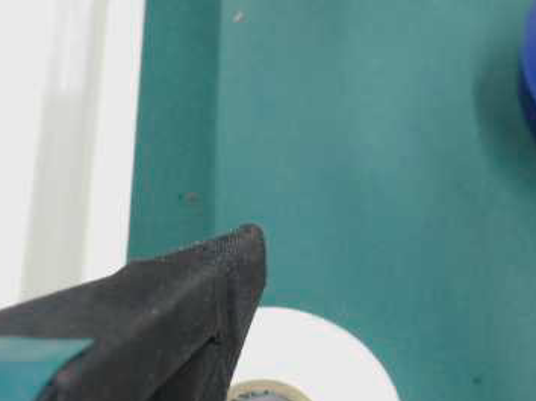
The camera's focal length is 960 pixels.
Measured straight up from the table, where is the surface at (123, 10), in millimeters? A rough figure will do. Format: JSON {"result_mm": 44}
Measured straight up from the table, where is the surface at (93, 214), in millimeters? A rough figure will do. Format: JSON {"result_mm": 45}
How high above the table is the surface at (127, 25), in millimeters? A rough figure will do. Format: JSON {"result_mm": 44}
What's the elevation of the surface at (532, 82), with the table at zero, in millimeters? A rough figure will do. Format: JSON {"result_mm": 16}
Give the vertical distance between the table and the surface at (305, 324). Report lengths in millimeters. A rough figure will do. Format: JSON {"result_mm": 19}
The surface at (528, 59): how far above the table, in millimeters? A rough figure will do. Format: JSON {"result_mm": 16}
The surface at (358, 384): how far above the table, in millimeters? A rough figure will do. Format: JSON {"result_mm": 18}
